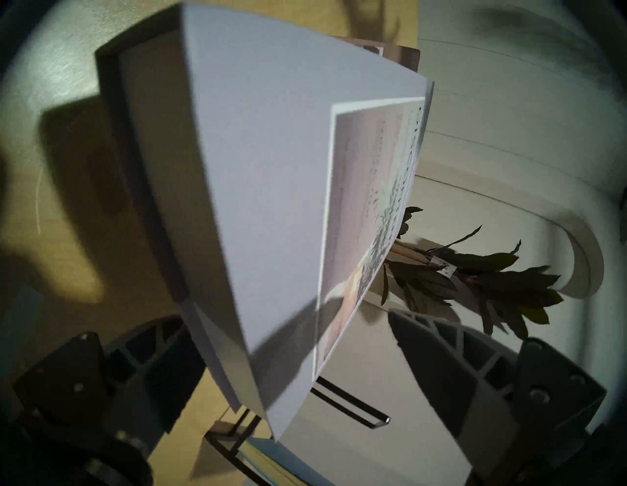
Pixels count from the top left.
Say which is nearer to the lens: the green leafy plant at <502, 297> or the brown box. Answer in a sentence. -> Of the green leafy plant at <502, 297> and the brown box, the one in front from the camera's view is the brown box.
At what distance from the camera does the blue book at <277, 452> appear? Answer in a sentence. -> The image puts the blue book at <277, 452> at a depth of 8.4 inches.
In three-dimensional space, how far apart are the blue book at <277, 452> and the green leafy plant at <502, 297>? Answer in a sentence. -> The straight-line distance between the blue book at <277, 452> and the green leafy plant at <502, 297> is 48.1 inches.
